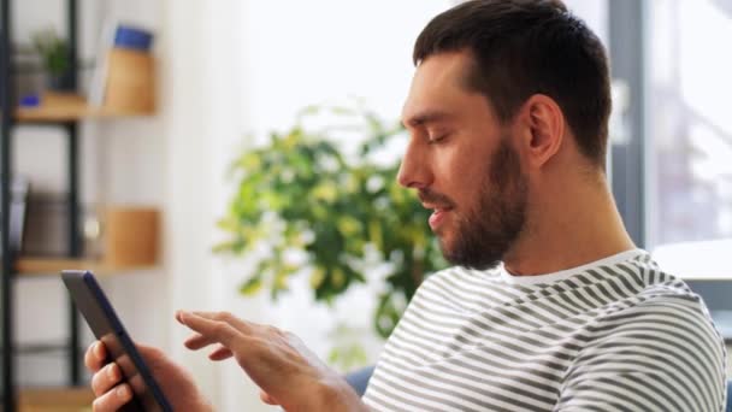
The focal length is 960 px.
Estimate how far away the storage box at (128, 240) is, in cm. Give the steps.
Edges: (131, 206), (131, 267)
Physical size ~ 19.3 cm
Apparent size = 267 - 206 = 61 px
Depth = focal length * physical size / apparent size = 960 * 19.3 / 61 = 303.7 cm
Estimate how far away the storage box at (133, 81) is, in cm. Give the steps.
Edges: (130, 48), (130, 113)
Physical size ~ 20.2 cm
Apparent size = 113 - 48 = 65 px
Depth = focal length * physical size / apparent size = 960 * 20.2 / 65 = 298.3 cm
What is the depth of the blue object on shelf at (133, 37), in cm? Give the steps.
Edges: (114, 34), (152, 40)
Physical size ~ 12.0 cm
Apparent size = sqrt((152 - 114)**2 + (40 - 34)**2) = 38 px
Depth = focal length * physical size / apparent size = 960 * 12.0 / 38 = 303.2 cm
